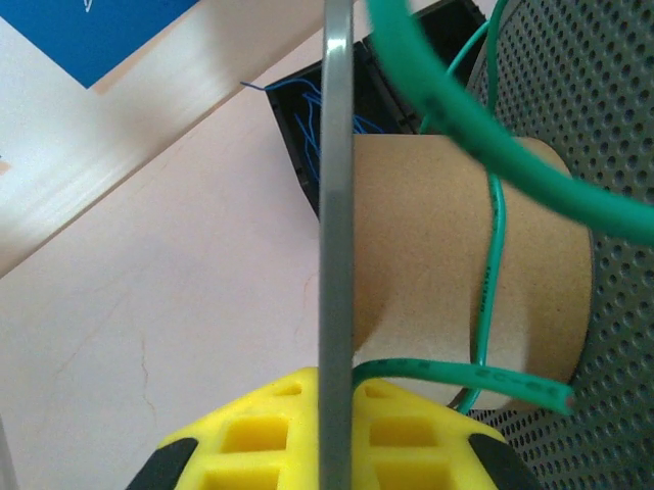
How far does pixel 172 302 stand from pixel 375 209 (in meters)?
0.441

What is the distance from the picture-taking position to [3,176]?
472 mm

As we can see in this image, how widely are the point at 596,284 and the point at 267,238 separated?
40.9 cm

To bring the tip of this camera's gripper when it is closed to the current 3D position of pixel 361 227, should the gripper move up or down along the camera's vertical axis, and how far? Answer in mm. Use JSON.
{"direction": "up", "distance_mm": 39}

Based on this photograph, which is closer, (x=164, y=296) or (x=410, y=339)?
(x=410, y=339)

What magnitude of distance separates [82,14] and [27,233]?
0.308 meters

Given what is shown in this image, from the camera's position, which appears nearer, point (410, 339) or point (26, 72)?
point (410, 339)

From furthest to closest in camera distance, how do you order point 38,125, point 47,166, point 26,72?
point 47,166 → point 38,125 → point 26,72

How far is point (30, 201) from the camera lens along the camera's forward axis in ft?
1.690

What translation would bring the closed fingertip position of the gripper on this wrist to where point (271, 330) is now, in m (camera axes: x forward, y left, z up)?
(0.348, 0.063, -0.059)

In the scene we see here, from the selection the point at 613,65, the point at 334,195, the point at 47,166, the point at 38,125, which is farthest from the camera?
the point at 47,166

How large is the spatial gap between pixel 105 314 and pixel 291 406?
1.678 ft

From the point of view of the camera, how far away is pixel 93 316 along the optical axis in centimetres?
50.6

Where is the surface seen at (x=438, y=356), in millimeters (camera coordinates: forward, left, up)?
(100, -28, -28)

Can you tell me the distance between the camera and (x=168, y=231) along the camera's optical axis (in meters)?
0.520

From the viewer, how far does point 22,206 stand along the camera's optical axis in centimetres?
51.4

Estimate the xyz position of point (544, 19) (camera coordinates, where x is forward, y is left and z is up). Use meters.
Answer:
(0.117, -0.064, 0.066)

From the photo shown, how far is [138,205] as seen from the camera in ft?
1.790

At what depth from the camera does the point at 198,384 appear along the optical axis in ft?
1.450

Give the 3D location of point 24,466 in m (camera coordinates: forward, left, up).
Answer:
(0.464, 0.353, -0.258)

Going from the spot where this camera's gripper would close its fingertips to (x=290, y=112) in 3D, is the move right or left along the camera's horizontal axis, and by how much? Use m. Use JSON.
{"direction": "left", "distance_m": 0.043}

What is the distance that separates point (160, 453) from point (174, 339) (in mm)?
442

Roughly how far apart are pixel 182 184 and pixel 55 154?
0.496 feet

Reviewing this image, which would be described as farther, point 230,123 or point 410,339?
point 230,123

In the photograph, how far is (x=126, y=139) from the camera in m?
0.531

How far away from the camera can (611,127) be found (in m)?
0.090

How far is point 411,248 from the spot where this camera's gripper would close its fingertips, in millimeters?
39
